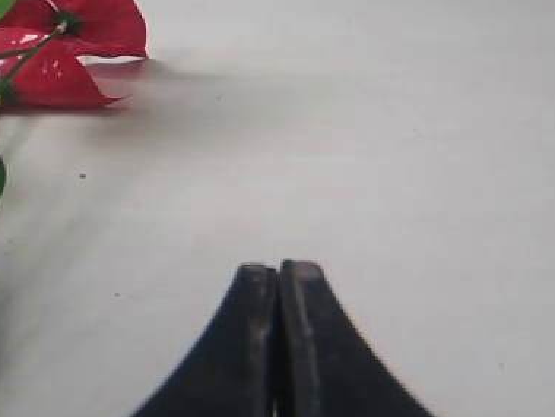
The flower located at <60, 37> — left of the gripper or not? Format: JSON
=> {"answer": true}
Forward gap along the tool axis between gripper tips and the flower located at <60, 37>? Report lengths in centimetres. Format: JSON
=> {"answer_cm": 34.1}
